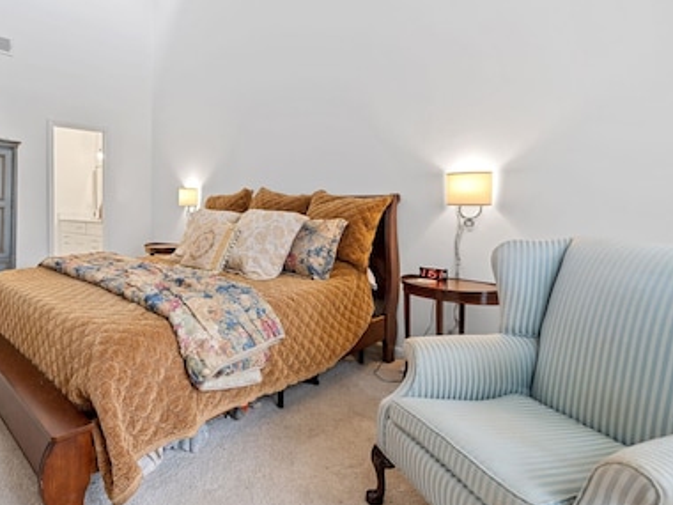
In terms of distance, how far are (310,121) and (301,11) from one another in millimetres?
927

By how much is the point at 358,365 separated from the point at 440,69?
6.76 feet

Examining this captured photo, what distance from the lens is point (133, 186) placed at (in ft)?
16.3

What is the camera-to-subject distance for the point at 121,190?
4845 mm

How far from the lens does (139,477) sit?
1411 millimetres

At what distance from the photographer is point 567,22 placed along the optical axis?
9.02 ft

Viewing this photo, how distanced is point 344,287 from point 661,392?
60.1 inches

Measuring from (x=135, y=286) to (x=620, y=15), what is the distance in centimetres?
289

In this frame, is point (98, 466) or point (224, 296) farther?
point (224, 296)

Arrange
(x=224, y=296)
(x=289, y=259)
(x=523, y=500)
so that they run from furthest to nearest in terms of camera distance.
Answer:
(x=289, y=259)
(x=224, y=296)
(x=523, y=500)

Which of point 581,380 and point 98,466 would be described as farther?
point 581,380

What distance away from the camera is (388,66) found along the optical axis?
329 centimetres

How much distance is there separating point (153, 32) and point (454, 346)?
513 centimetres

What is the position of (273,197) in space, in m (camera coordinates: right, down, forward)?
(-0.53, -0.44, 3.48)

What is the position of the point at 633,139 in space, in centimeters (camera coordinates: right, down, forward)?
(151, -61, 266)

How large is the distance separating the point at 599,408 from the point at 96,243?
5722mm

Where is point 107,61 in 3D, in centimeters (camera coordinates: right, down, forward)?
(-261, -217, 455)

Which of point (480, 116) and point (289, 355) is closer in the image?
point (289, 355)

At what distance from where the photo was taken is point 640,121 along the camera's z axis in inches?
104

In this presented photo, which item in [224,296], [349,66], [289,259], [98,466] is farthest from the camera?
[349,66]

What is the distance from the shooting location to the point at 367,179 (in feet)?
11.2

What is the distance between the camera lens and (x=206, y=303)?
1861 mm

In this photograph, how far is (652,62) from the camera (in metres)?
2.60
